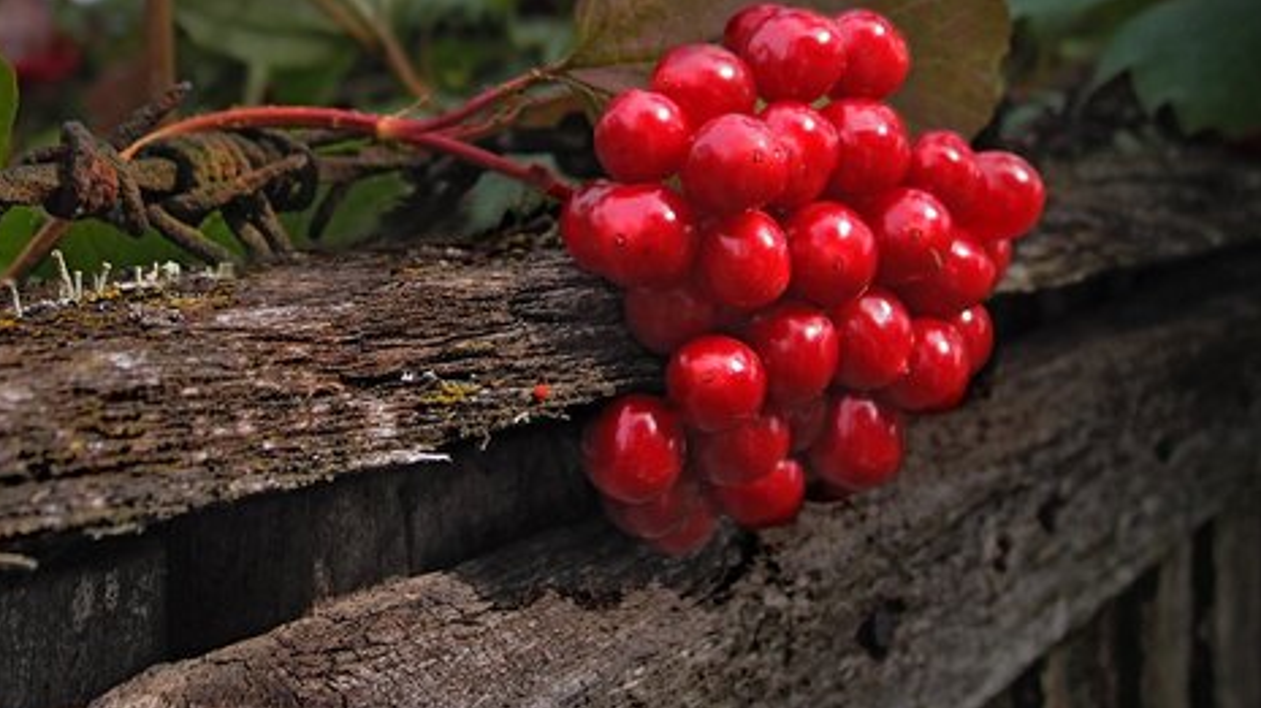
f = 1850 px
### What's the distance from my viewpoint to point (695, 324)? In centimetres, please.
Roughly 19.6 cm.

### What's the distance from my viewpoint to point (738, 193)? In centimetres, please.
Roughly 18.2 cm.

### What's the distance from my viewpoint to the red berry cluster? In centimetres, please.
Roughly 18.7 cm.

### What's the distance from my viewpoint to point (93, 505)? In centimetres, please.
Roughly 15.8 cm.

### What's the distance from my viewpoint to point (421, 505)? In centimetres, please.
Roughly 20.5 cm.

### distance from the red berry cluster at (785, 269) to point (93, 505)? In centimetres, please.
Roughly 7.4 cm in a straight line.

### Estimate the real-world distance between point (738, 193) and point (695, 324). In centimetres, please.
Best guess: 2.0 cm.

